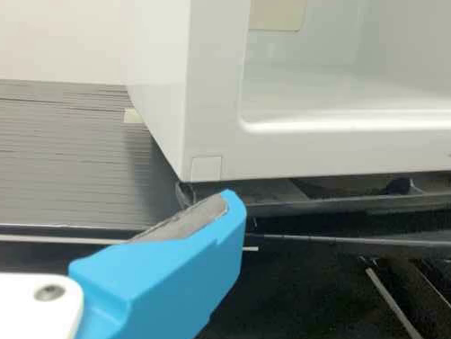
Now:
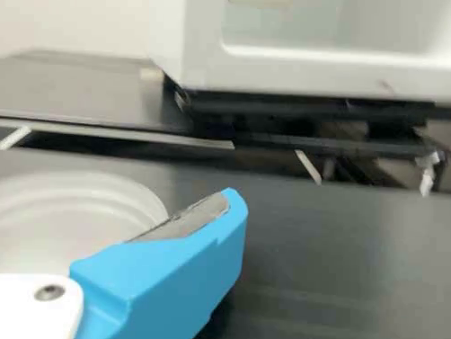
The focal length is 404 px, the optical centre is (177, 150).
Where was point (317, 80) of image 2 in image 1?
[370, 163]
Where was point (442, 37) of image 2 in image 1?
out of view
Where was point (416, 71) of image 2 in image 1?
out of view
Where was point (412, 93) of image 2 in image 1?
out of view
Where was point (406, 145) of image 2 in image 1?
out of view
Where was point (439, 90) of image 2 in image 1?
out of view
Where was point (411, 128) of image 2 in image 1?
out of view
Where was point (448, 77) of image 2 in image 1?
out of view
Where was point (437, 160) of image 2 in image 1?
out of view
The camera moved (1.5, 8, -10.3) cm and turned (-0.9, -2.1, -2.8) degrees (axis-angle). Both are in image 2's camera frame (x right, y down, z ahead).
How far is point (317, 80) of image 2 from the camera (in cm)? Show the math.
Match in image 1: (370, 163)
Lens distortion: small
With the camera's turn undone = (370, 163) rotated by (0.9, 2.1, 2.8) degrees = (388, 167)
Shift in y = 167 − 80 = 87 px
Pixels from centre = 167 − 150 = 17 px
Depth = (focal length × move down − pixels from centre × move ahead) ÷ shift = (404 × 8 − 17 × (-10.3)) ÷ 87 = (3232 − (-175.1)) ÷ 87 = 3407.1 ÷ 87 = 39.2 cm
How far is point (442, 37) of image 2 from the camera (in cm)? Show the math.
Match in image 1: out of view, so can't triangulate
Depth by eye ≈ 44.3 cm
